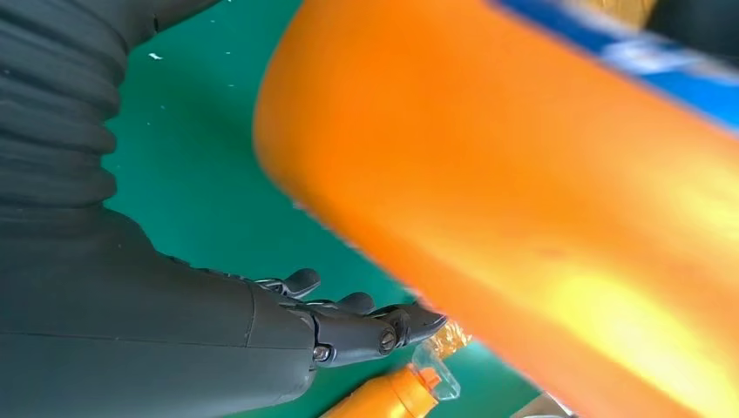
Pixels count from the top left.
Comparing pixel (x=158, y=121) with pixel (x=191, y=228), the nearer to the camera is pixel (x=158, y=121).
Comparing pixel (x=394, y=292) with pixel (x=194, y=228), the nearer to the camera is pixel (x=194, y=228).
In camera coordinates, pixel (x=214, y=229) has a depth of 251 mm.
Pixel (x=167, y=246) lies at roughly 243 mm from the camera.
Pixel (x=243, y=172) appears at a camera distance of 240 mm.
